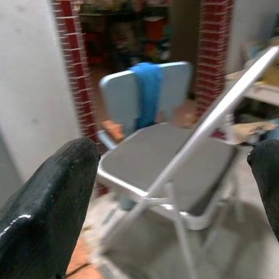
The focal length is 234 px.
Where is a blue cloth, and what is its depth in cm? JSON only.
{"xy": [147, 87], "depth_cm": 84.4}
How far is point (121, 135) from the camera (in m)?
1.011
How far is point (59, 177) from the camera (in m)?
0.068
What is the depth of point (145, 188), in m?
0.660
